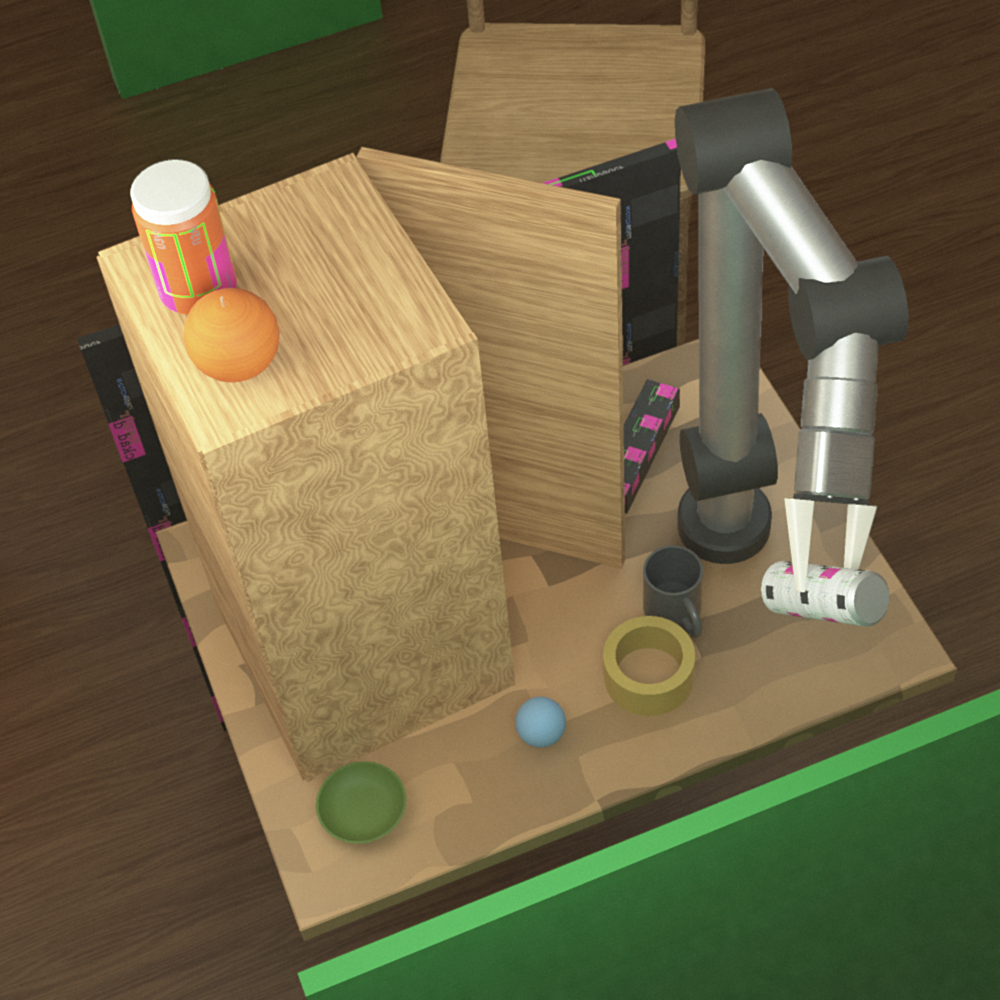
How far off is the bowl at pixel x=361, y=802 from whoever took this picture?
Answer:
Roughly 2.04 meters
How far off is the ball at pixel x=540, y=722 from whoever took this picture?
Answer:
Roughly 2.03 meters
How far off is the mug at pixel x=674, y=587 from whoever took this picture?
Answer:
Roughly 2.18 meters
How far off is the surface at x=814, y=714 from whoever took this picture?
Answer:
Roughly 2.08 meters
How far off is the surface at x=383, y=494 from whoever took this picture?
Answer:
Roughly 1.74 meters
